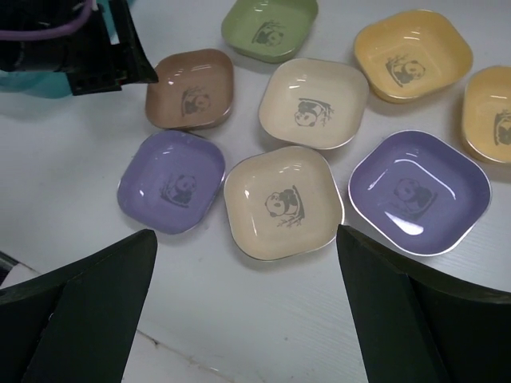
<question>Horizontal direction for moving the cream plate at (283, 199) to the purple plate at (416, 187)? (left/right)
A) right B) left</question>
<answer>A</answer>
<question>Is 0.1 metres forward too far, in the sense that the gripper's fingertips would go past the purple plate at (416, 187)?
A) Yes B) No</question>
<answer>B</answer>
